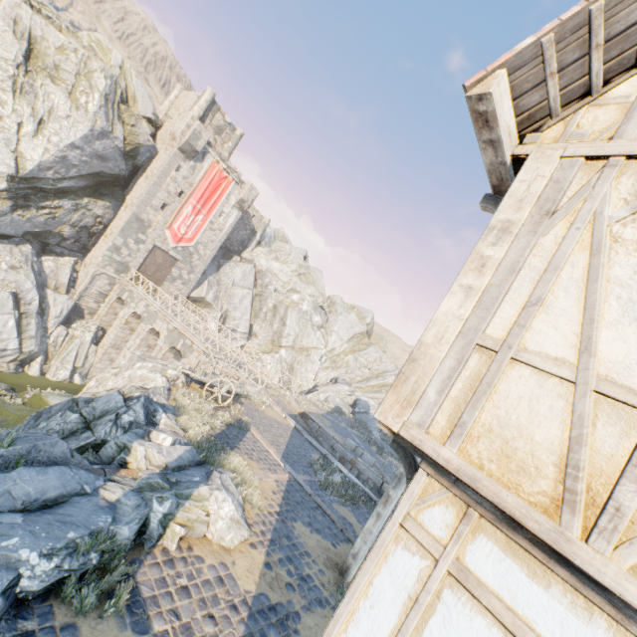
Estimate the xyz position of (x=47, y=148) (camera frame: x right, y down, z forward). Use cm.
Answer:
(-1739, -1088, 2042)

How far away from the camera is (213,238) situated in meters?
33.2

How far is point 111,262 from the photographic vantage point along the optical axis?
87.7ft

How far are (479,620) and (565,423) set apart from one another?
1415 millimetres

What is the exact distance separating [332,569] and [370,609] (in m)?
6.19

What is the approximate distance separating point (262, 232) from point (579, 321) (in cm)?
4138

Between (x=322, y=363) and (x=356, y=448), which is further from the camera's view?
(x=322, y=363)

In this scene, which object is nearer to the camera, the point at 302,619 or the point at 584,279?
the point at 584,279

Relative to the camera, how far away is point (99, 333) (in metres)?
26.9

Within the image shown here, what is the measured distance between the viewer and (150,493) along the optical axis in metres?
5.66

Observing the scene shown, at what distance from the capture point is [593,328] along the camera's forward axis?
221 cm

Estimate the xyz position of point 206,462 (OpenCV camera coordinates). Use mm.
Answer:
(-2878, 3697, 8188)

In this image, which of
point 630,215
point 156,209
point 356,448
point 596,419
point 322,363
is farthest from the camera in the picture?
point 322,363

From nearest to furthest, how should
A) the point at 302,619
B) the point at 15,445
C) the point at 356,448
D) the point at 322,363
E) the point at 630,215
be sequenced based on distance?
the point at 630,215
the point at 15,445
the point at 302,619
the point at 356,448
the point at 322,363

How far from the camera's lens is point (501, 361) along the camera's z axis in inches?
96.7

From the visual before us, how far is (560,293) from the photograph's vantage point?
2451mm

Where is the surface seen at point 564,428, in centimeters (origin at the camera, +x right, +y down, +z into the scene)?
(162, 73, 210)

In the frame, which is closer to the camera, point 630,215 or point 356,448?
point 630,215

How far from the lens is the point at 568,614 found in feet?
6.18

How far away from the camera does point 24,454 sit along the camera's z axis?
16.9ft

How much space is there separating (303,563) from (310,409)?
16.0 m

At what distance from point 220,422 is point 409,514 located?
10.2 m

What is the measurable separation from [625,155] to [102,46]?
35982mm
